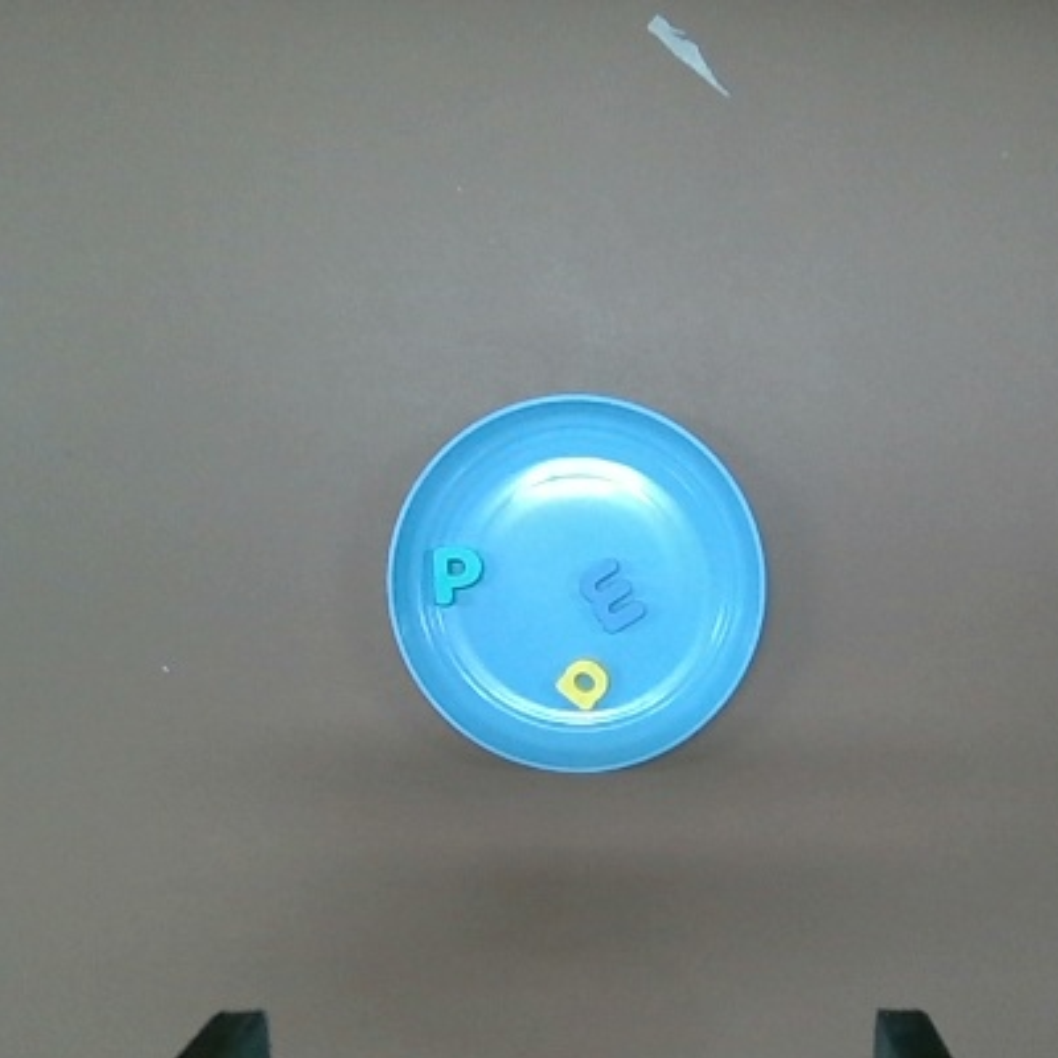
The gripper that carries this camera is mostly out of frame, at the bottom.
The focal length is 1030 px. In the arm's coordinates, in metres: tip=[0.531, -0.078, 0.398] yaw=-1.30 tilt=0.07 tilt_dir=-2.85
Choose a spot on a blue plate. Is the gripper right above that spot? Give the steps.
Blue plate: pixel (575, 583)
Where the gripper would land: (620, 646)
Gap right in the picture ≈ -0.024 m
Gap up in the picture ≈ 0.035 m
Picture right, in the arm's axes = (cos(yaw), sin(yaw)) = (cos(-1.30), sin(-1.30)) = (0.267, -0.964)
Picture up, in the arm's axes = (-sin(yaw), cos(yaw)) = (0.964, 0.267)
Move = gap right · picture right + gap up · picture up = -0.024 · (0.267, -0.964) + 0.035 · (0.964, 0.267) = (0.027, 0.032) m
Goal = tip + move = (0.531, -0.078) + (0.027, 0.032) = (0.558, -0.046) m
Length of the move = √(0.027² + 0.032²) = 0.042 m
Lined up (within 0.02 m)? 0.042 ≥ 0.02, so no
